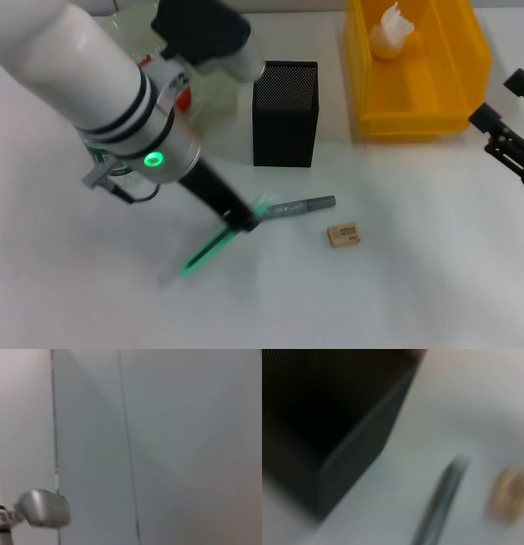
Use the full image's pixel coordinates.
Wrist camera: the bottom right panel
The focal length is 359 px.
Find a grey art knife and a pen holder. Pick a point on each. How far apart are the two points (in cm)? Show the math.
Grey art knife: pixel (429, 529), depth: about 24.2 cm
Pen holder: pixel (316, 410), depth: about 26.2 cm
Gap in the image plane: about 11.5 cm
Depth gap = 26.2 - 24.2 = 2.0 cm
Total distance = sqrt(gap in the image plane^2 + depth gap^2) = sqrt(11.5^2 + 2.0^2) = 11.7 cm
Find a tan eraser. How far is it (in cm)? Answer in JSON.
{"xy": [509, 494], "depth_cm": 26.2}
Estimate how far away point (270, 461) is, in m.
0.206
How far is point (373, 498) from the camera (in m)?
0.255
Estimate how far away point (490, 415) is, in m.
0.290
